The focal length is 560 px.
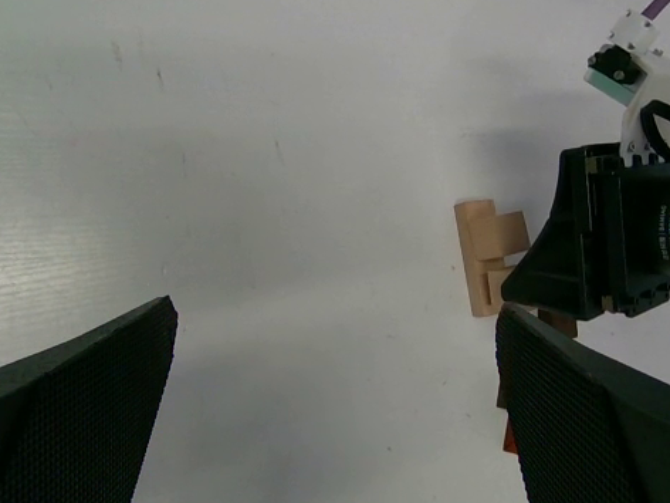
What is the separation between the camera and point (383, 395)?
15.45 inches

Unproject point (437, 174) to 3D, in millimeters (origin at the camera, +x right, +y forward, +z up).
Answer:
(82, 437, 61)

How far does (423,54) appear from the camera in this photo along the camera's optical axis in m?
0.447

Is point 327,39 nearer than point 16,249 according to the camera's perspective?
No

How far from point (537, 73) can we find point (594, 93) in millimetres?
75

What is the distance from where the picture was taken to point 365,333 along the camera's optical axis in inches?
15.44

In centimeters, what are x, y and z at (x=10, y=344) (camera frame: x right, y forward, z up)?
(-17.4, 30.3, -5.0)

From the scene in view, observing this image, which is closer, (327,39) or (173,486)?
(173,486)

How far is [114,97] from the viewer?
34.1cm

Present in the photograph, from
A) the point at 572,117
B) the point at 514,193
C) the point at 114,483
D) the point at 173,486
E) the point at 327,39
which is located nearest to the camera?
the point at 114,483

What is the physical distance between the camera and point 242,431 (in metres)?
0.348

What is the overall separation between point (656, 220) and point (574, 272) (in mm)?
60

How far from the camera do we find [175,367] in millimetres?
336

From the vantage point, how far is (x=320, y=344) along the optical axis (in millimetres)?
377

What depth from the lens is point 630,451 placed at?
7.4 cm

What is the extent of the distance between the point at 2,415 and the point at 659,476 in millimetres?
88

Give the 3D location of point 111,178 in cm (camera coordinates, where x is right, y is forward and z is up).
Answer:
(-13.3, 33.4, 4.4)

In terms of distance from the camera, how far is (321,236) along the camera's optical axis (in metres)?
0.388

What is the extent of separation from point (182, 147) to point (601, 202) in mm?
254

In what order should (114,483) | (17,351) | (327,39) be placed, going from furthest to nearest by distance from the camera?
1. (327,39)
2. (17,351)
3. (114,483)

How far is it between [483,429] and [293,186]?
23.4 centimetres
